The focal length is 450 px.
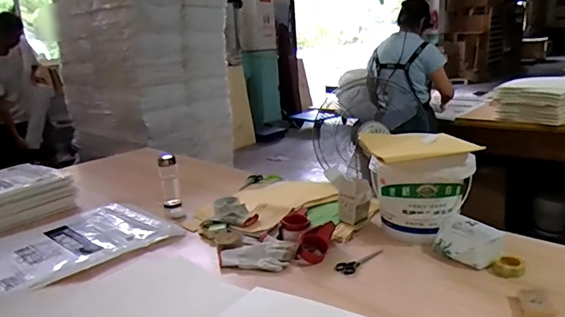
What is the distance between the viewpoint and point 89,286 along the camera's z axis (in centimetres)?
109.1

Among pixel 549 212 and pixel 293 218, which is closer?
pixel 293 218

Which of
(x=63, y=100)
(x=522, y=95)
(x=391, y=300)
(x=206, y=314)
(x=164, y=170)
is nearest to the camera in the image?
(x=391, y=300)

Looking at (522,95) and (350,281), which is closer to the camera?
(350,281)

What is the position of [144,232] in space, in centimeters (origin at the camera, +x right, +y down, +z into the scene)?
(-41.0, 21.9, 132.4)

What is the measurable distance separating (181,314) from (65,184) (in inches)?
23.23

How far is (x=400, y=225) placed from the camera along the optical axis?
3.789 ft

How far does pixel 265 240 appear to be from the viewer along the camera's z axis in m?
1.142

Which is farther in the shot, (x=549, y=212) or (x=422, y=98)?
(x=549, y=212)

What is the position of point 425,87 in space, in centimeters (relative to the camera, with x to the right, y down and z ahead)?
(69.2, -34.5, 215.5)

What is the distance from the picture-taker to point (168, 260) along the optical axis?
121.8cm

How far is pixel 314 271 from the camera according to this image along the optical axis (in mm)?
1059

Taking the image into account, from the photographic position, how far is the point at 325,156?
169.8 cm

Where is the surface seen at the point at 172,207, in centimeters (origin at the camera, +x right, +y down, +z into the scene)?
(-36.1, 16.2, 146.2)

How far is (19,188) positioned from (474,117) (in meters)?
2.076

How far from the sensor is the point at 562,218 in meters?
2.446

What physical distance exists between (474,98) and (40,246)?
2.292 m

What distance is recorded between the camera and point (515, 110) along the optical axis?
2.169m

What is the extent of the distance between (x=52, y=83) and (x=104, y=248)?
52.43 inches

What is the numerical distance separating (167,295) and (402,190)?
68.1 centimetres

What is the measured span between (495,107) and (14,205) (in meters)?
2.117

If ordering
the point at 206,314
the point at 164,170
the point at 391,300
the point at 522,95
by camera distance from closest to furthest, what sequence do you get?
the point at 391,300 < the point at 206,314 < the point at 164,170 < the point at 522,95

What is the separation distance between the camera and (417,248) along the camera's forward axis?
110.0 cm
